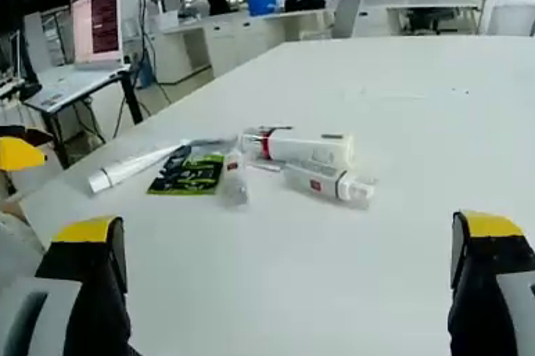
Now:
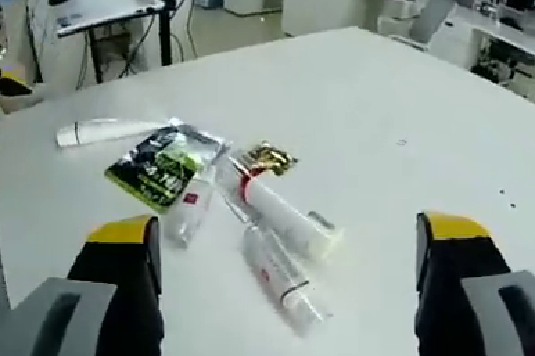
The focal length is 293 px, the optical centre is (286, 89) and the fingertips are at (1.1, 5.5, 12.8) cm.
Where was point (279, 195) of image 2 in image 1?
[294, 138]
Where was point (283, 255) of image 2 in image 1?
[319, 165]
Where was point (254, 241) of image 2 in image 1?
[294, 173]
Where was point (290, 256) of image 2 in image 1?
[324, 165]
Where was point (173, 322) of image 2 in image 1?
[260, 250]
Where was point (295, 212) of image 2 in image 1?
[312, 142]
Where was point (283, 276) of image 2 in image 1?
[327, 174]
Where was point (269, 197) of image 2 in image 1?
[288, 143]
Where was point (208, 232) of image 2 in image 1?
[253, 188]
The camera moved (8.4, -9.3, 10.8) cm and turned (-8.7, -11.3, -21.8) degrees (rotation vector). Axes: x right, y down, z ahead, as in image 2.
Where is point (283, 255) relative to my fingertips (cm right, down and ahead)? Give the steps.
In image 1: (319, 165)
Lens distortion: too large to triangulate
Depth by eye ~ 24.5 cm
Right of the camera ~ -0.3 cm
Down from the camera ~ 15.7 cm
From the fingertips = (right, down, depth) - fingertips = (-0.3, 15.7, 24.5) - (1.1, 5.5, 12.8) = (-1.4, 10.2, 11.7) cm
Between the fingers? no
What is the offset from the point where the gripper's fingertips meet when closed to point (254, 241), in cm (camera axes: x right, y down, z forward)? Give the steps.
In image 1: (294, 173)
Lens distortion: too large to triangulate
Depth by eye ~ 26.3 cm
Right of the camera ~ -3.3 cm
Down from the camera ~ 15.2 cm
From the fingertips = (right, down, depth) - fingertips = (-3.3, 15.2, 26.3) - (1.1, 5.5, 12.8) = (-4.4, 9.7, 13.5) cm
Between the fingers? no
